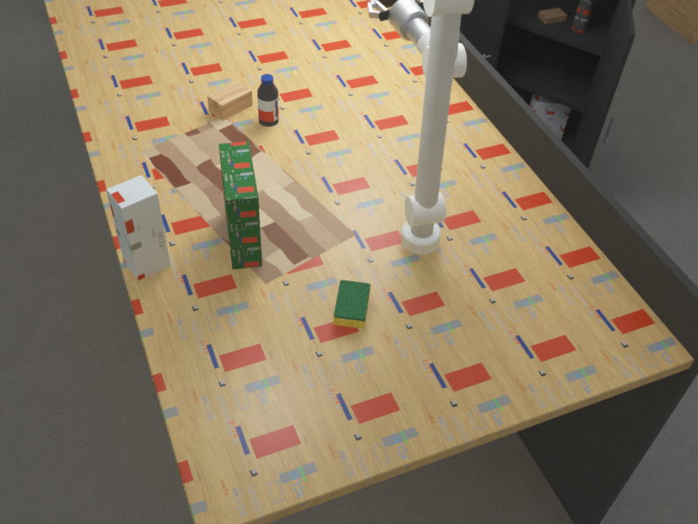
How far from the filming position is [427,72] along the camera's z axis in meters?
1.385

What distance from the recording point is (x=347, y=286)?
1.535 metres

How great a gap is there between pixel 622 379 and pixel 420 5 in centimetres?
85.4

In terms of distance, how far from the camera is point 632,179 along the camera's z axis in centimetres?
310.9

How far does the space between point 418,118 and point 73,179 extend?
1579 millimetres

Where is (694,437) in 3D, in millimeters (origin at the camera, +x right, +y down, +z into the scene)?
(1032, 523, 2308)

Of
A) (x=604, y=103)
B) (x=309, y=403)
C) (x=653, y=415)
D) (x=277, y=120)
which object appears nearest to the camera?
(x=309, y=403)

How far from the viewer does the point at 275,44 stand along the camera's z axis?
217.4cm

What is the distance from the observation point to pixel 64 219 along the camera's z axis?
110.55 inches

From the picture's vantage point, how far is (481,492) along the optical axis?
2.156 metres

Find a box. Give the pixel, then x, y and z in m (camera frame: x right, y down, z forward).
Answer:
(139, 226), at (-0.399, -0.067, 1.466)

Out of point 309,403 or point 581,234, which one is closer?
point 309,403

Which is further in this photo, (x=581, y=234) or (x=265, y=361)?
(x=581, y=234)

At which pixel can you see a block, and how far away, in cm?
[229, 100], 190.6 cm

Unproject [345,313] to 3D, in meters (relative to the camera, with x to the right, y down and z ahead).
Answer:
(-0.006, 0.100, 1.487)

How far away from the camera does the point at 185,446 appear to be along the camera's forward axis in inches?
51.63

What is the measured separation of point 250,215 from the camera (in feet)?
4.879

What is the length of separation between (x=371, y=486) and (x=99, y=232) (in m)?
1.357

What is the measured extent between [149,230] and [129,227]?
47 millimetres
